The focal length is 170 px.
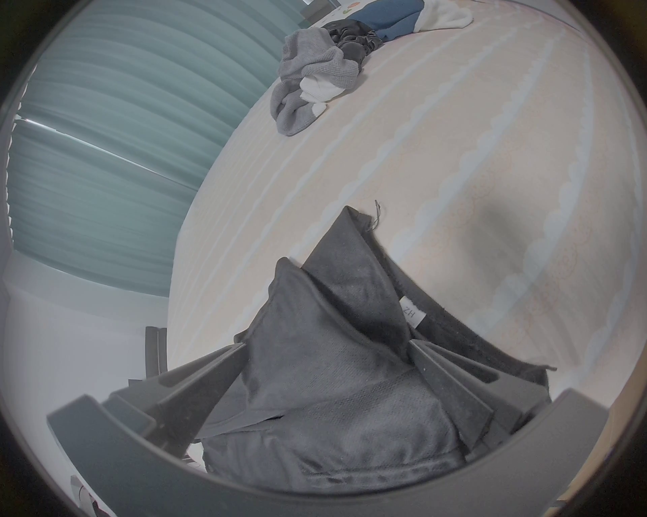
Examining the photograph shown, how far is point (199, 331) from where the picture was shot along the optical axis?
0.35 metres

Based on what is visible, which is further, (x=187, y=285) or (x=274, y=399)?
(x=187, y=285)

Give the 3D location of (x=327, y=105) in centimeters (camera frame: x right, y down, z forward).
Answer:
(0.7, -26.4, 24.3)

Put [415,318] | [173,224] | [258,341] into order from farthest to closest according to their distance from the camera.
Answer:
[173,224], [258,341], [415,318]

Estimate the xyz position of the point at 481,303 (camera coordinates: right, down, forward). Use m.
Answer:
(0.097, 0.028, 0.083)

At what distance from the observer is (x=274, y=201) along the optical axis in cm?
25.1

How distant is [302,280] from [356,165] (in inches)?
5.20

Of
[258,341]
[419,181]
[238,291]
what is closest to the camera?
[419,181]

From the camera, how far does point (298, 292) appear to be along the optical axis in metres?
0.17

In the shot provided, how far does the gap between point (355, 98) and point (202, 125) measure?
1.38 m

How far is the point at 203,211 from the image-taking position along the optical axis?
638 mm

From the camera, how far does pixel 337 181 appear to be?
7.14 inches

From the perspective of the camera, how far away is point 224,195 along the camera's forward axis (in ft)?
1.51

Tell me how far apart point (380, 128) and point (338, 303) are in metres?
0.19

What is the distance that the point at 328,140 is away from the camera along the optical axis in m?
0.21

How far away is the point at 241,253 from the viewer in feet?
0.91

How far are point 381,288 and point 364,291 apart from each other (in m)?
0.01

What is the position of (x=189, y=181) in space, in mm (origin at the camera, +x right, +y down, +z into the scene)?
(-1110, -642, 1153)

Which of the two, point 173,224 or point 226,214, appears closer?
point 226,214

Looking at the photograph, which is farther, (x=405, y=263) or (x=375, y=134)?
(x=375, y=134)

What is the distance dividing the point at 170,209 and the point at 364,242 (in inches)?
72.24

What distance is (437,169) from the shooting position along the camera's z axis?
0.384ft

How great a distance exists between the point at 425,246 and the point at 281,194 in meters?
0.20
